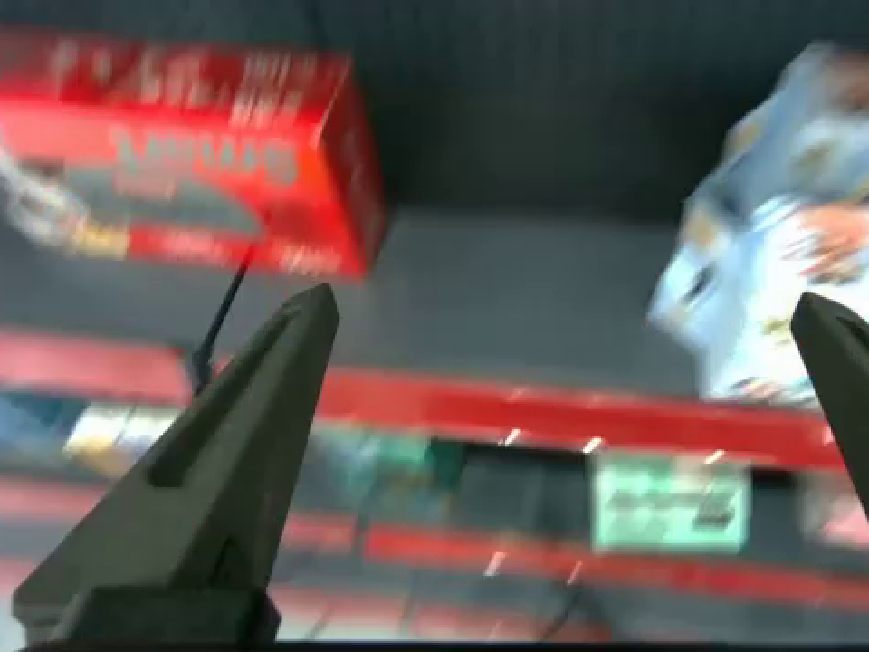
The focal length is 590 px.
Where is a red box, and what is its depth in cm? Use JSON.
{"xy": [152, 153], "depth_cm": 32.7}
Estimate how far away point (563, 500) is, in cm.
71.2
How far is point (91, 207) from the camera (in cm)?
37.1
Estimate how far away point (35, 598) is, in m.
0.07
